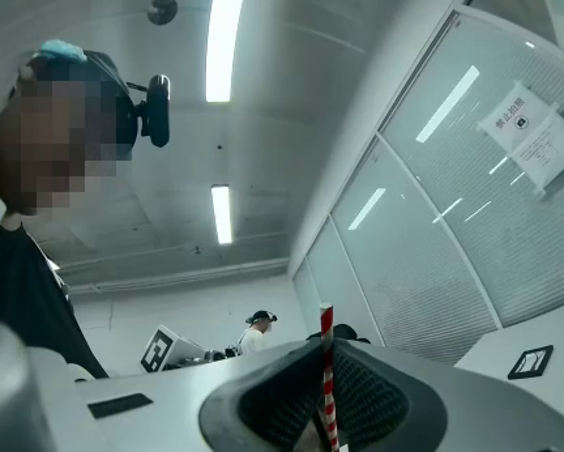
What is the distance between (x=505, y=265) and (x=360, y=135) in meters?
1.52

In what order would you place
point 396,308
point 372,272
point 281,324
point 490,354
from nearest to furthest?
1. point 490,354
2. point 396,308
3. point 372,272
4. point 281,324

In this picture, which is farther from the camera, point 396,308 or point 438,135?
point 396,308

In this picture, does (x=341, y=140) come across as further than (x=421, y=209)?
Yes

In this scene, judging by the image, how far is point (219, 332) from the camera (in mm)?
3345

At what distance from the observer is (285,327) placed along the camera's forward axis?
344.1cm

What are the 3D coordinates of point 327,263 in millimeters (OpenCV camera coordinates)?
(571, 480, 2457)

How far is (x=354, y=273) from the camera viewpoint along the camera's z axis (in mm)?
1889

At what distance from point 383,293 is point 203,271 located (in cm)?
331.9

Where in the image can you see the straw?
(327, 378)

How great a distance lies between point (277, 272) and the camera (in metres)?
4.16

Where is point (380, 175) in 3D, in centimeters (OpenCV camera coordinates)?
(78.7, -42.7, 145.9)

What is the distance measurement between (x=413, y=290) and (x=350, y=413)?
1.48 meters

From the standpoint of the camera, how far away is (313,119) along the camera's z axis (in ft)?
8.29

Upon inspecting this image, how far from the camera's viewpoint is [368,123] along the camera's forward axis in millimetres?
1498

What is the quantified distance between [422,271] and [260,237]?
3.14 metres

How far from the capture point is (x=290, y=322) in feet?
11.49

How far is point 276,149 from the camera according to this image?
284.5 centimetres
